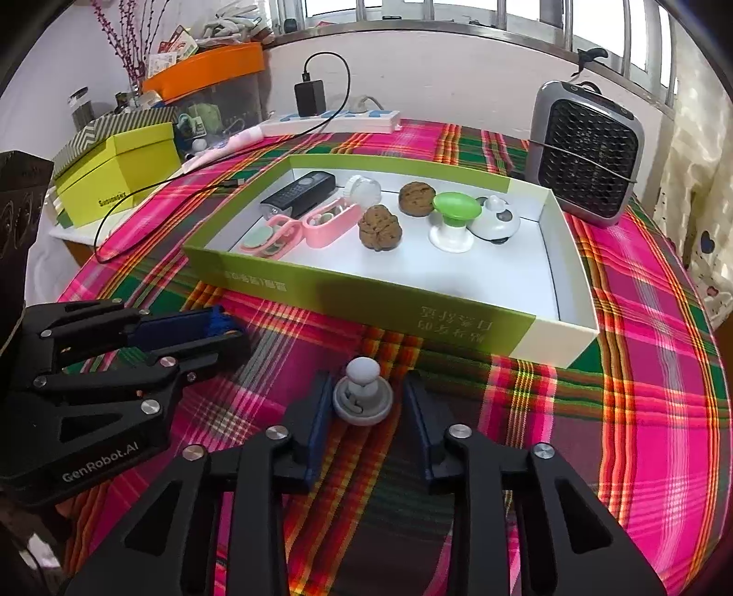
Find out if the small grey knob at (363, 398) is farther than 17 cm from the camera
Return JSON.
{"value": false}
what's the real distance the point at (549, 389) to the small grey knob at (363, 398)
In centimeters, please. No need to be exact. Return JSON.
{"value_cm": 10}
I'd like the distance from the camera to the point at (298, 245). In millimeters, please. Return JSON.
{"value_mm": 197}
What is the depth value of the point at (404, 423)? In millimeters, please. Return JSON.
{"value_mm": 116}
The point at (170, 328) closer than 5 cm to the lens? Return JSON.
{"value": false}
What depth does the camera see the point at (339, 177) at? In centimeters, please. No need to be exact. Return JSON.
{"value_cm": 24}
